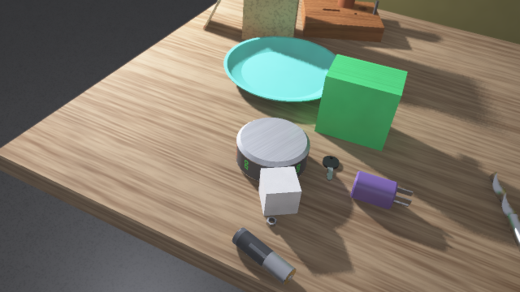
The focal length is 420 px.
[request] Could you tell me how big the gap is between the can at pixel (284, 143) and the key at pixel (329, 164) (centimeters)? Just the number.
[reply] 2.0
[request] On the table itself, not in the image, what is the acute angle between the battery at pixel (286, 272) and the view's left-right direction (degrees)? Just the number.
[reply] 42
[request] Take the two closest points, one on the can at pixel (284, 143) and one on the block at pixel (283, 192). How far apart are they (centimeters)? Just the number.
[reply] 0.5
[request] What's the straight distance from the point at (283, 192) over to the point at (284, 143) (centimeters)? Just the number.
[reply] 7.4
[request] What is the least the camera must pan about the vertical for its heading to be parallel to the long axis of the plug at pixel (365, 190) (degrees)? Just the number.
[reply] 72
